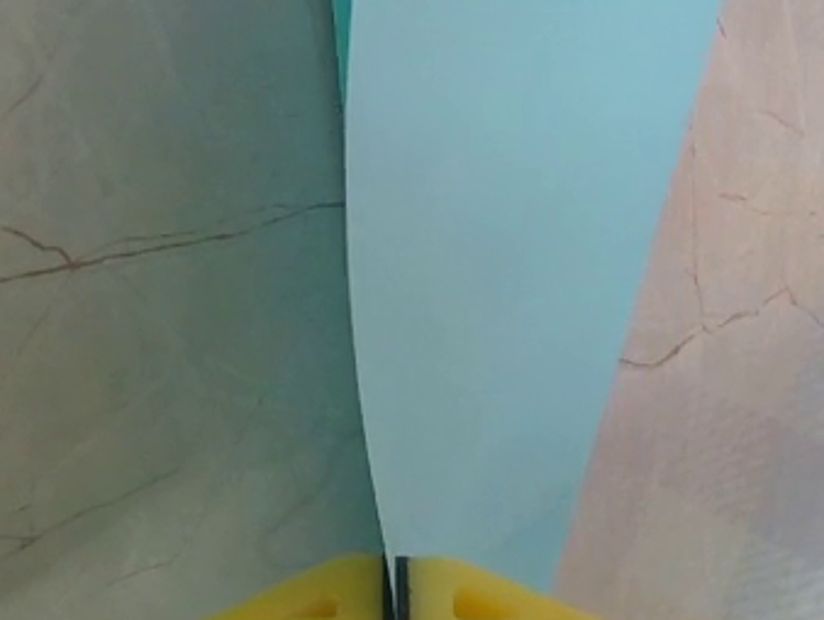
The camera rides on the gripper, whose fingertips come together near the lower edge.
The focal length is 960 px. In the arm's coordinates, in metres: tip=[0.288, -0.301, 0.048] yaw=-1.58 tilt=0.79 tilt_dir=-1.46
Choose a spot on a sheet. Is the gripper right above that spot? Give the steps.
Sheet: at (527, 101)
Spot straight below the gripper: (219, 488)
Offset right in the image ≈ 0.051 m
Offset up in the image ≈ 0.037 m
Image right, in the arm's axes = (cos(yaw), sin(yaw)) = (cos(-1.58), sin(-1.58)) = (-0.009, -1.000)
Image up, in the arm's axes = (-sin(yaw), cos(yaw)) = (1.000, -0.009)
Move = offset right * image right + offset up * image up = 0.051 * (-0.009, -1.000) + 0.037 * (1.000, -0.009) = (0.037, -0.051) m
New position = tip + move = (0.288, -0.301) + (0.037, -0.051) = (0.325, -0.352) m
Distance to move = sqrt(0.037^2 + (-0.051)^2) = 0.063 m
Lined up (within 0.02 m)? 0.063 >= 0.02, so no
